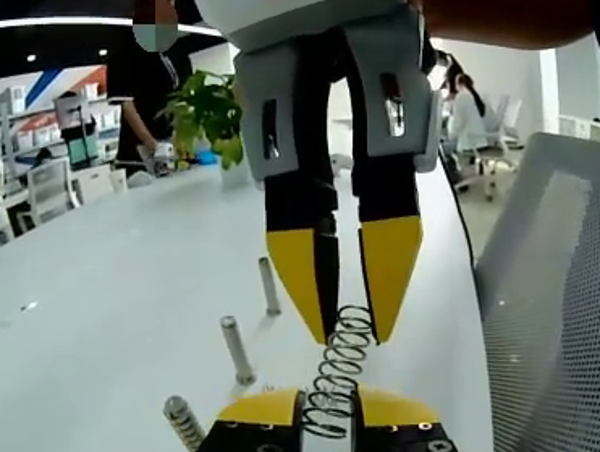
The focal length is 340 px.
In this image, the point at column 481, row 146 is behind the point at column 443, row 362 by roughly 2.90 meters.
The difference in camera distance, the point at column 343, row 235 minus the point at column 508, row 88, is -3.41 meters.
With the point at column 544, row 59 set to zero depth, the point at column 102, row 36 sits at 0.82 meters.
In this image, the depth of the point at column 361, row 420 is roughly 0.08 meters.
